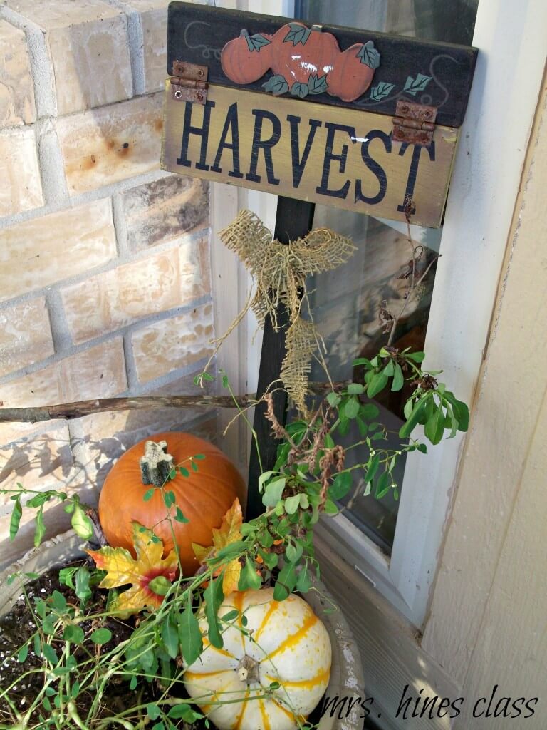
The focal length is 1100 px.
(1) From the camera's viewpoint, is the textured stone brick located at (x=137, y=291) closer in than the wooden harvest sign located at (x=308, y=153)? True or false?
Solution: False
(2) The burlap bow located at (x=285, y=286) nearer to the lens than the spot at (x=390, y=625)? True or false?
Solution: True
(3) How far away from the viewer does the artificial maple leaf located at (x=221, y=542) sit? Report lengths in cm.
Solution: Around 109.3 cm.
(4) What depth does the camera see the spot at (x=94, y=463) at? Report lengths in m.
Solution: Close to 1.232 m.
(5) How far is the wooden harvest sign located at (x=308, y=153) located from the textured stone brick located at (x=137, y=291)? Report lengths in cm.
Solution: My estimate is 33.3 cm.
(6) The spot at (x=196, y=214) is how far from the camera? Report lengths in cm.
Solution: Its depth is about 116.8 cm.
